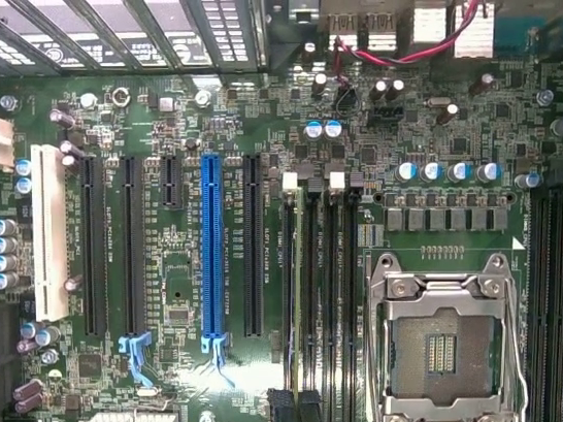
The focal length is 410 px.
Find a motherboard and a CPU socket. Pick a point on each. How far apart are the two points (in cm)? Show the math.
Motherboard: pixel (303, 232), depth ≈ 20.6 cm
CPU socket: pixel (443, 351), depth ≈ 20.7 cm
Gap across the image ≈ 9.4 cm
Depth gap = 20.7 − 20.6 = 0.1 cm
Straight-line distance = √(gap across the image² + depth gap²) = √(9.4² + 0.1²) = 9.4 cm
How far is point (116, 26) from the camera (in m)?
0.160
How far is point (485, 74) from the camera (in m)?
0.190
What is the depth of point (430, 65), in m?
0.199
